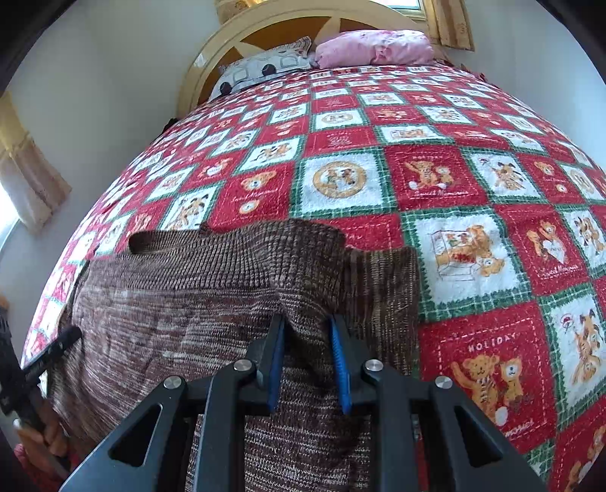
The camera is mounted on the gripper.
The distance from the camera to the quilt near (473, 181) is 17.4 centimetres.
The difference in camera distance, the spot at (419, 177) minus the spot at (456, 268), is 6.2 centimetres.
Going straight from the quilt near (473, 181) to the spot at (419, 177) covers 5.8 centimetres.
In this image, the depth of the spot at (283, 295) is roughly 11.4 centimetres.
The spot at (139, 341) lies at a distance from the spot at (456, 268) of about 24.1 centimetres.
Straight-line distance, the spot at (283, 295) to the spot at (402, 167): 17.9 centimetres.
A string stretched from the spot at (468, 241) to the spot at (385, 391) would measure 13.4 centimetres.
